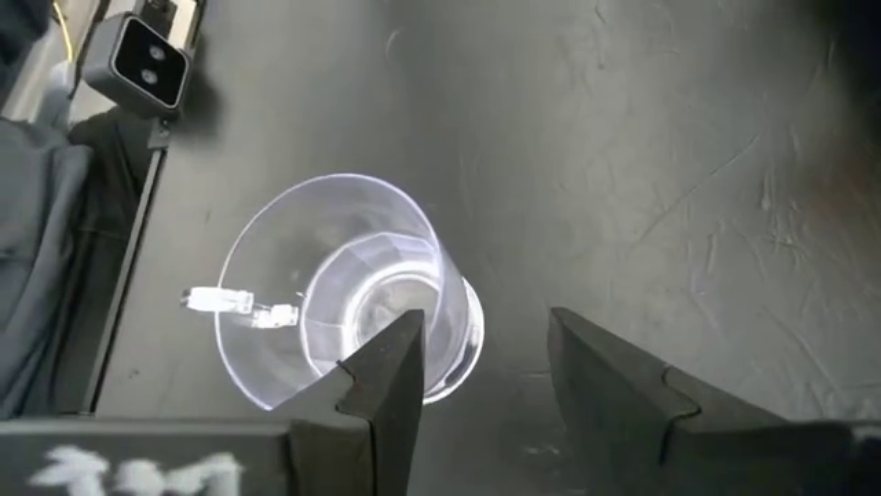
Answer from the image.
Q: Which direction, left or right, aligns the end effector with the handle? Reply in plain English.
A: Left.
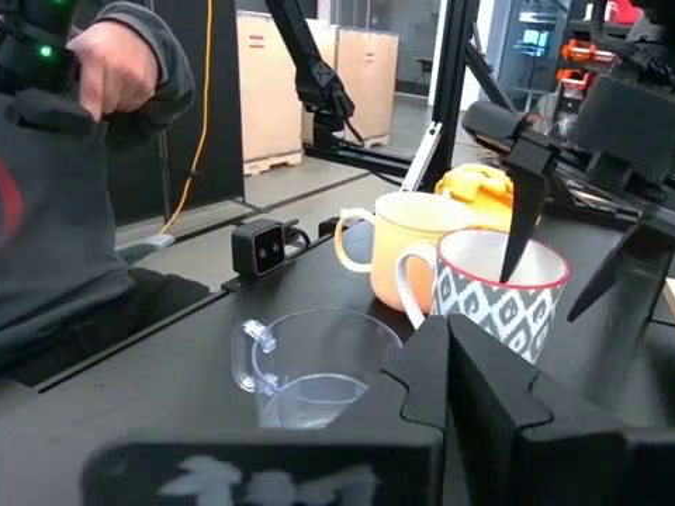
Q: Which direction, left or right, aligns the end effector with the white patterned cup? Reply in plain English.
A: Right.
